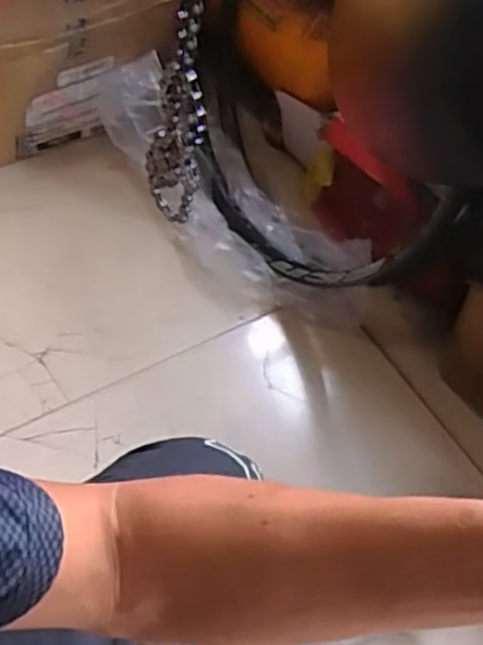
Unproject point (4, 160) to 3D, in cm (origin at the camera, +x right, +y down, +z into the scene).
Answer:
(-40.6, -27.8, 121.4)

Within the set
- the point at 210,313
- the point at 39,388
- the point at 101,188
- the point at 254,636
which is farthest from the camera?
the point at 101,188

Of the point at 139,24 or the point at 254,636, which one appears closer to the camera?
the point at 254,636

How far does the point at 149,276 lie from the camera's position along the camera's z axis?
113.6 cm

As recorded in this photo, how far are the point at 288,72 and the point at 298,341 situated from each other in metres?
0.436

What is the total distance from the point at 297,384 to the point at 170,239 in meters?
0.313

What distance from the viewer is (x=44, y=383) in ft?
3.333

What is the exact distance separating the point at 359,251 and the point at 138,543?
76.3 cm

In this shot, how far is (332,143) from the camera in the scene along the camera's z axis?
1165mm

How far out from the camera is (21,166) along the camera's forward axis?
1.235 meters

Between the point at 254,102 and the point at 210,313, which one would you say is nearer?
the point at 210,313

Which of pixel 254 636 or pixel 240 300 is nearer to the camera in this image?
pixel 254 636

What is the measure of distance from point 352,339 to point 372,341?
0.096ft

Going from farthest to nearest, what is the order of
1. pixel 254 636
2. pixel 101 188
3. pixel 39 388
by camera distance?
pixel 101 188 → pixel 39 388 → pixel 254 636

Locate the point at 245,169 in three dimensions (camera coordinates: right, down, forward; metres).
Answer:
(0.007, -0.267, 1.268)

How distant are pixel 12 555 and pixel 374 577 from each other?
15.6 cm

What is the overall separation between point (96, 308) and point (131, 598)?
29.59 inches

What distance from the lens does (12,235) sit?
1137mm

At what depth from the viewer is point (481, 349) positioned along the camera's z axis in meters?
1.027

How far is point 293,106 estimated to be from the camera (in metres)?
1.213

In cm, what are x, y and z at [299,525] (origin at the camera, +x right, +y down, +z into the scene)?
(2.6, 9.2, 34.7)

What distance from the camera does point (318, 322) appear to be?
3.762 feet

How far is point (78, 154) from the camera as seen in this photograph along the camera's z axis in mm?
1266
